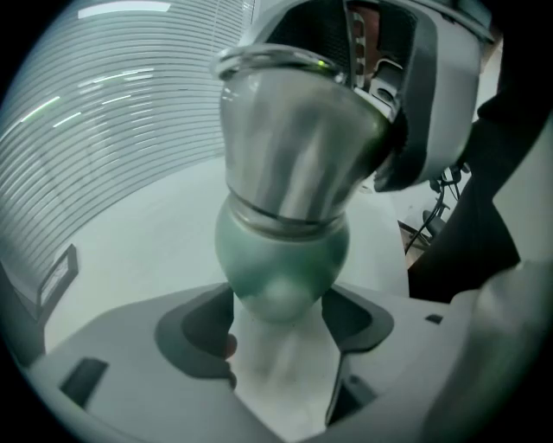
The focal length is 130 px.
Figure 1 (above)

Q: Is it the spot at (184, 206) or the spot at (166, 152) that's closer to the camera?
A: the spot at (184, 206)
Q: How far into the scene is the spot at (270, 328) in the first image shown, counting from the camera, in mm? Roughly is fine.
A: 97 millimetres
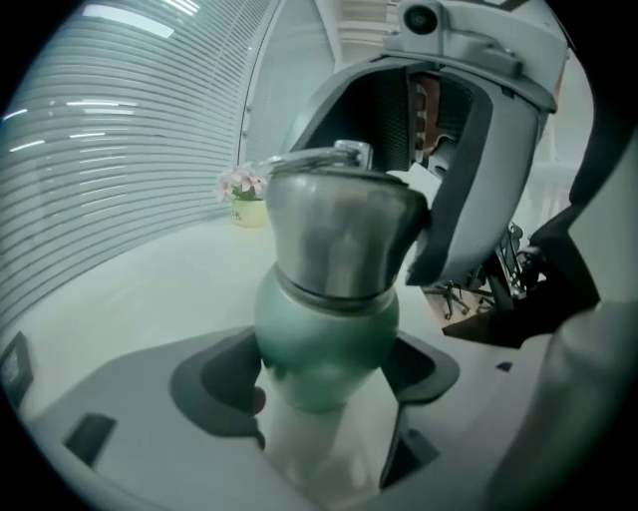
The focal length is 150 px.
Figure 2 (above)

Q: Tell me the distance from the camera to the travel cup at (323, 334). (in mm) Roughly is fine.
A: 39 millimetres
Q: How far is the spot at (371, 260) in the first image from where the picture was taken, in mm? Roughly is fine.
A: 153 millimetres
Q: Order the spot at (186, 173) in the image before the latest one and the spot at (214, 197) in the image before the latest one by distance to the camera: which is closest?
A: the spot at (214, 197) in the image before the latest one
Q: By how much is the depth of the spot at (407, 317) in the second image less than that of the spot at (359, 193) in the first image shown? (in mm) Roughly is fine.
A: 116 millimetres
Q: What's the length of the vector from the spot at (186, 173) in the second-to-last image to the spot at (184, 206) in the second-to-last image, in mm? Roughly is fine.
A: 202 millimetres
